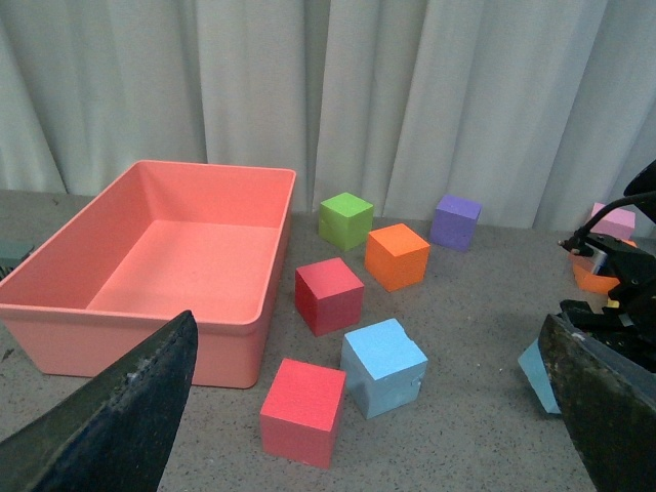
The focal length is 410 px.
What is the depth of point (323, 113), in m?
0.616
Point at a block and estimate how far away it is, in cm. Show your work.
Location: (303, 404)
Edges: (290, 459), (312, 363)
Size in the image = √((312 - 290)² + (459 - 363)²) = 98 px
Actual size ≈ 8.1 cm
Distance = focal length × actual size / size in the image = 410 × 8.1 / 98 = 33.9 cm
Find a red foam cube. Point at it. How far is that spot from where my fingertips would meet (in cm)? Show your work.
Where the fingertips would meet: pixel (368, 326), depth ≈ 10.2 cm
Red foam cube: pixel (329, 289), depth ≈ 45.2 cm
Forward = object depth - fingertip depth = 45.2 - 10.2 = 35.0 cm
Right of the fingertips ≈ -0.8 cm
Down from the fingertips ≈ 2.3 cm
Distance = √(forward² + right² + down²) = √(35.0² + (-0.8)² + 2.3²) = 35.1 cm
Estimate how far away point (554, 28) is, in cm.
54.4
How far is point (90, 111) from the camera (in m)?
0.660
